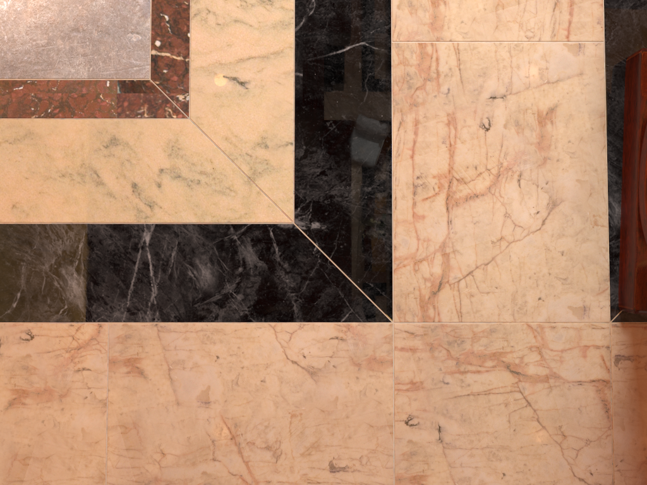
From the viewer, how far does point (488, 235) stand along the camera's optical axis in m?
1.30

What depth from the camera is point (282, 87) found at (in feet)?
4.31

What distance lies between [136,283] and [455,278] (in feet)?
2.42

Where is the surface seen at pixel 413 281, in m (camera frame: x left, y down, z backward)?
(-0.21, 0.14, -1.29)

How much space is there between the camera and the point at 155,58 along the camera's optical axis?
51.8 inches

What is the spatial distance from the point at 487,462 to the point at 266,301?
2.05 ft

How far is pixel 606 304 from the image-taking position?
1.29 m

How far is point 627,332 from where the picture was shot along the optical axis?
1290 millimetres

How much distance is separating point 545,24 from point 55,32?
1153 millimetres

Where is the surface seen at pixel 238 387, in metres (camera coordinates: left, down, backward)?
(0.20, 0.38, -1.28)

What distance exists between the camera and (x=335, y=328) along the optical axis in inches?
50.8

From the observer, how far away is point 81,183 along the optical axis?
1.30 metres

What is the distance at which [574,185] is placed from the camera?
1.30m

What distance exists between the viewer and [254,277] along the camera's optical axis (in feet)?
4.25

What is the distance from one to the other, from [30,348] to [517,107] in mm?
1260

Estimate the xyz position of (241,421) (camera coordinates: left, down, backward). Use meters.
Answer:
(0.19, 0.46, -1.28)

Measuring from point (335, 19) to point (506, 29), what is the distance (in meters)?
0.40

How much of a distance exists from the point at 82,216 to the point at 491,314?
0.97 metres
